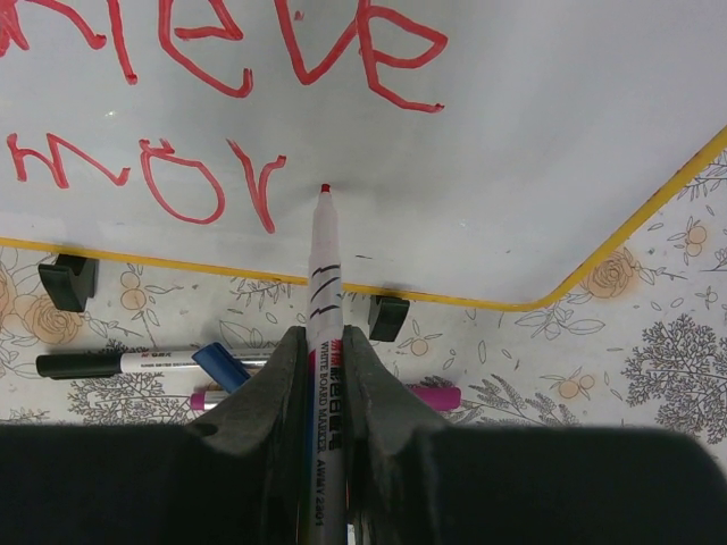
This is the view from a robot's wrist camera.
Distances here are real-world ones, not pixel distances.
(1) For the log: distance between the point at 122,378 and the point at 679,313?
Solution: A string stretched from the point at 122,378 to the point at 679,313 would measure 30.4 cm.
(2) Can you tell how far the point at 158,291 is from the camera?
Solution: The estimated depth of the point at 158,291 from the camera is 24.4 cm.
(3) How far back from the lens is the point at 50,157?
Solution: The point at 50,157 has a depth from the camera of 16.5 cm.
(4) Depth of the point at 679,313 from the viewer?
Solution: The camera sees the point at 679,313 at a depth of 28.1 cm.
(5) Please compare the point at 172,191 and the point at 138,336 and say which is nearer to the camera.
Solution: Looking at the point at 172,191 and the point at 138,336, the camera sits closer to the point at 172,191.
